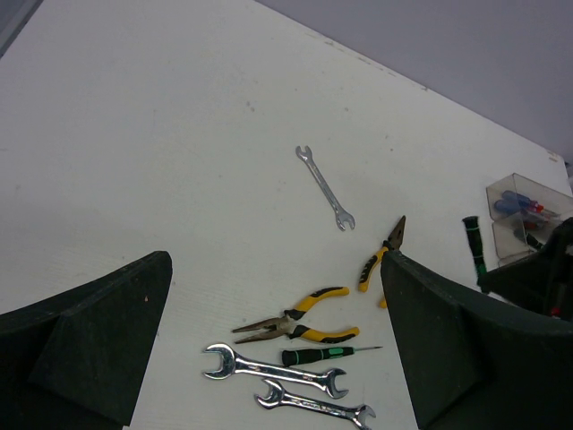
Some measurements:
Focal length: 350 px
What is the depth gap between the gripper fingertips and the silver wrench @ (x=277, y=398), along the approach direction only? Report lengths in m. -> Roughly 0.010 metres.
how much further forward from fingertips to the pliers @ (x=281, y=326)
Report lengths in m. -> About 0.083 metres along the axis.
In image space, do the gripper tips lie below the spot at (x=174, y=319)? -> No.
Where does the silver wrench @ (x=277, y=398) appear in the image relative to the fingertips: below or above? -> The silver wrench @ (x=277, y=398) appears below the fingertips in the image.
